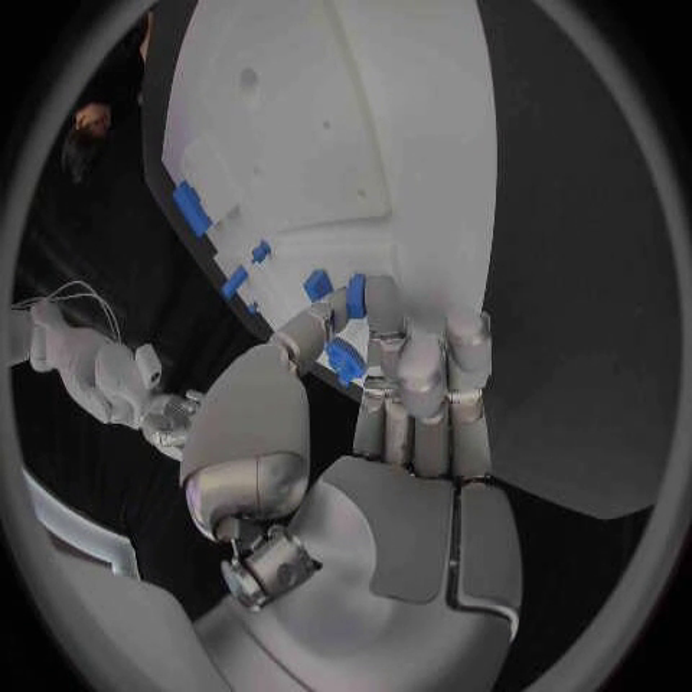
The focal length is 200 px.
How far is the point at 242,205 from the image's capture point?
0.154 metres

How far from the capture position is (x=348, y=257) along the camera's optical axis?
0.410 ft

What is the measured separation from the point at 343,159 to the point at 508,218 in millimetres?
80

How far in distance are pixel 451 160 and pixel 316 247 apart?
0.102m

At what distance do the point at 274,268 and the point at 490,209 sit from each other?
20.4 centimetres

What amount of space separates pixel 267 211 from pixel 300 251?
0.128 ft

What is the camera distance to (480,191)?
6.2 cm

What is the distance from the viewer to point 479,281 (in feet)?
0.297

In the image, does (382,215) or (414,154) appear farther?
(382,215)

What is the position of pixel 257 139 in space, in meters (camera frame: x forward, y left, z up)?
(0.088, 0.057, 0.103)

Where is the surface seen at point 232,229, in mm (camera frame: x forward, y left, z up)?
(203, 145, 116)

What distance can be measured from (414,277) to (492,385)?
0.363ft

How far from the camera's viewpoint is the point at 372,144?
0.069 metres

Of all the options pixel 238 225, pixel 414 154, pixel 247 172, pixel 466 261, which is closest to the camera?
pixel 414 154

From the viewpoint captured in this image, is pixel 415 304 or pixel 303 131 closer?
pixel 303 131

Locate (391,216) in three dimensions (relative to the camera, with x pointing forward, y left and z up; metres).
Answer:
(0.096, -0.023, 0.056)

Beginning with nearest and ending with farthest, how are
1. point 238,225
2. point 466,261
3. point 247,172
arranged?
point 466,261 < point 247,172 < point 238,225

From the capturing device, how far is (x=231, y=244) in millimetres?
232

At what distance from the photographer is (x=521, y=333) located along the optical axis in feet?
0.322

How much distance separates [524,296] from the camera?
0.083 meters

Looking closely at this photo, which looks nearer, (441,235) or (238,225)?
(441,235)

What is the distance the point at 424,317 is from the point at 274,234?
0.143 m

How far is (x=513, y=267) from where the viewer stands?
0.078 meters
